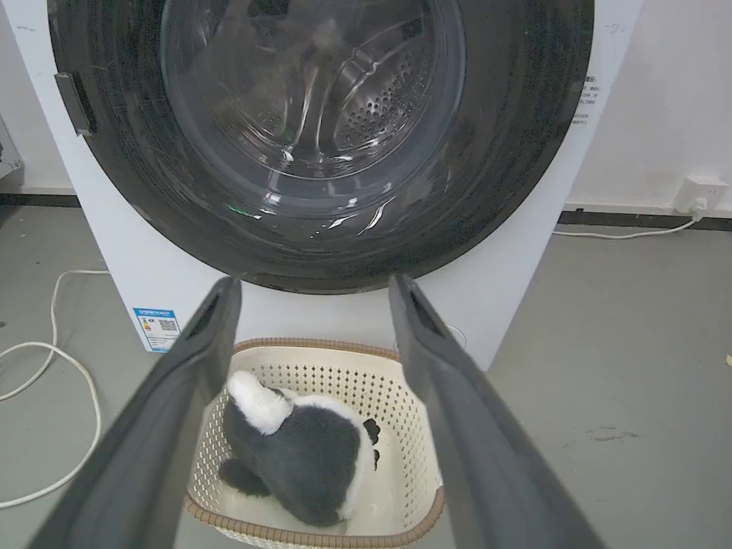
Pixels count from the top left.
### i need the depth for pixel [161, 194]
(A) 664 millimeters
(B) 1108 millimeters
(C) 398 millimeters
C

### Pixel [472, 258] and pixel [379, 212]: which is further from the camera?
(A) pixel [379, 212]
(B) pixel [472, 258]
B

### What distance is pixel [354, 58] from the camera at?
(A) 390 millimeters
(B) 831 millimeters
A

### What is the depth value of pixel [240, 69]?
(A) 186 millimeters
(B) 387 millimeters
B

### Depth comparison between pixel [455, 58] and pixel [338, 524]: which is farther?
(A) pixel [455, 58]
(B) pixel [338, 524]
B

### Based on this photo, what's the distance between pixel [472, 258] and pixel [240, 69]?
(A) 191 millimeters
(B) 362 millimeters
B

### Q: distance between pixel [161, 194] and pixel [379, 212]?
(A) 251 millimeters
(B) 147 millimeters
A

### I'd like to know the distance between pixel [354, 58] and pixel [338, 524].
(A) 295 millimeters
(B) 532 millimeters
B

